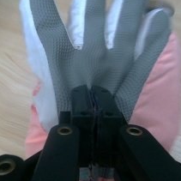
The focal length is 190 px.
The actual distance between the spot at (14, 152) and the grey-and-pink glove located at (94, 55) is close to 12.9 cm.
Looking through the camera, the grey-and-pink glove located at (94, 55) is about 14.9 cm away.
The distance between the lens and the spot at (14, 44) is 25.6 cm.
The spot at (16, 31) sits 26.8 cm from the camera.
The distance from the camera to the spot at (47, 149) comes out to 6.0 cm.
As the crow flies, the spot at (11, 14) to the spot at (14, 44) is 6.5 cm.
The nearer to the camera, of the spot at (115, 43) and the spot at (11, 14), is the spot at (115, 43).
